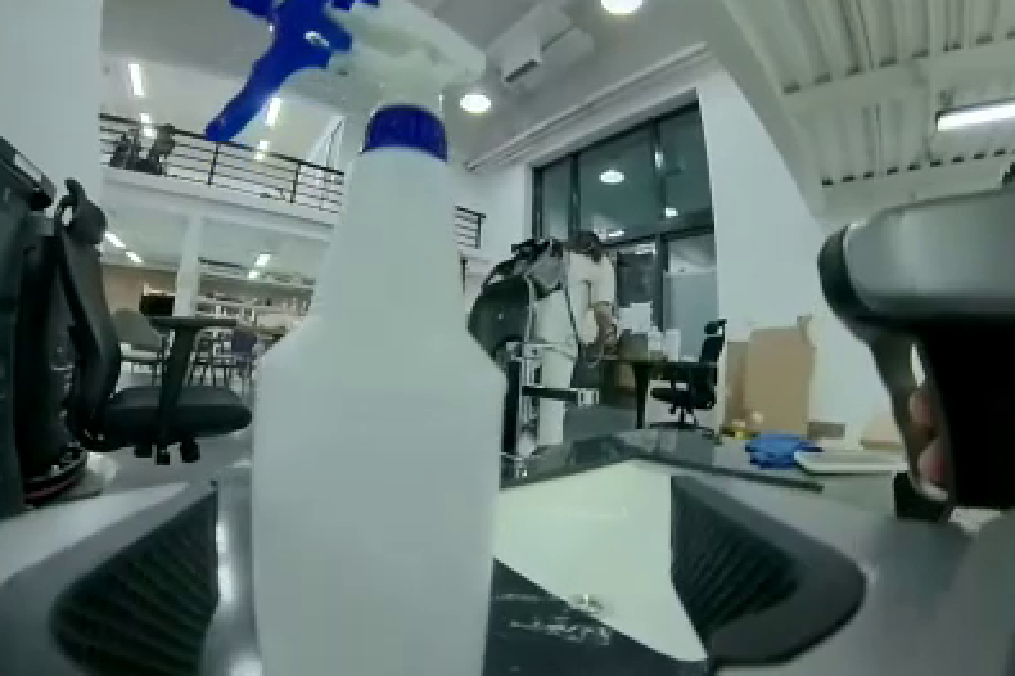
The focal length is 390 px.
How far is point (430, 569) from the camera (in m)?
0.097
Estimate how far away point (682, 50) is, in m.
3.907
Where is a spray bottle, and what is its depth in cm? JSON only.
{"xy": [376, 497], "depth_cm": 9.5}
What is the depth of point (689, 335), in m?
4.426
